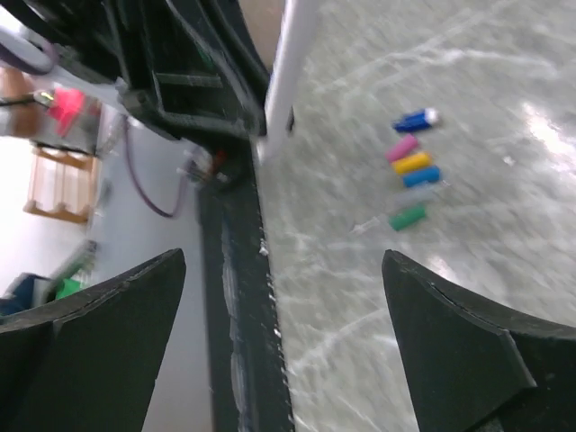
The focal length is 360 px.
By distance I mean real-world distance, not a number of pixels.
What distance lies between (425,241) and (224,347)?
0.26 meters

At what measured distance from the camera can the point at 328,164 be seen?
38.9 cm

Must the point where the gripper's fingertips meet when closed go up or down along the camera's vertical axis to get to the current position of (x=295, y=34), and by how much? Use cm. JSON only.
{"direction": "up", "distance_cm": 8.8}

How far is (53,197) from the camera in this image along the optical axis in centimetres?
212.2

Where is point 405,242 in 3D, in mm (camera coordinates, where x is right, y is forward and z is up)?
(94, 302, -24)

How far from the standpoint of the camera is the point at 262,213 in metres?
0.44

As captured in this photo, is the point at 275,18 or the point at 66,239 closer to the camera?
the point at 275,18

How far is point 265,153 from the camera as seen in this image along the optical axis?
0.18 meters

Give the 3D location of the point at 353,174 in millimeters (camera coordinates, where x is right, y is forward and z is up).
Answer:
(60, 362, 41)

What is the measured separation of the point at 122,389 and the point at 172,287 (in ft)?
0.14

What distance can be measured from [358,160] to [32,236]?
7.566ft

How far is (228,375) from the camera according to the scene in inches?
15.39

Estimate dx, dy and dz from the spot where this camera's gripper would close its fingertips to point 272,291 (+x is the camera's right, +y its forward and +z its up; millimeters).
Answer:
(-19, 240, -66)

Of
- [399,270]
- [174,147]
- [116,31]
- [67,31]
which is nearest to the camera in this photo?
[399,270]

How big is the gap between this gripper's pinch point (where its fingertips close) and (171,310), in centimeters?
4.8

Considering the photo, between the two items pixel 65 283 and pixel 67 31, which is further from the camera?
pixel 65 283

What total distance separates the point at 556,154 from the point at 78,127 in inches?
65.26

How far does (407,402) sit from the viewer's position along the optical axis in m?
0.26

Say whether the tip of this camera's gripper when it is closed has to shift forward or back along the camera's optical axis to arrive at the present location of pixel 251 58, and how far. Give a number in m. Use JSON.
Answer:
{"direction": "forward", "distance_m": 0.030}

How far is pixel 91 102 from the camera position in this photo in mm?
1436

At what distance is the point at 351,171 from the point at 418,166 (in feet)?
0.25

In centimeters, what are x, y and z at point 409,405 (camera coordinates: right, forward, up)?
(8.5, 26.1, -14.2)

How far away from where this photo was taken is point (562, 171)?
9.42 inches

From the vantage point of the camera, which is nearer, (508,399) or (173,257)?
(508,399)

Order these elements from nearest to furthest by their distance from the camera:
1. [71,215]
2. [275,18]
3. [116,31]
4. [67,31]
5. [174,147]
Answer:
[116,31]
[67,31]
[275,18]
[174,147]
[71,215]

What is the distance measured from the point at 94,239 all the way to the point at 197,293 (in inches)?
18.51

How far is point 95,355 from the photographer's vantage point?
3.41 inches
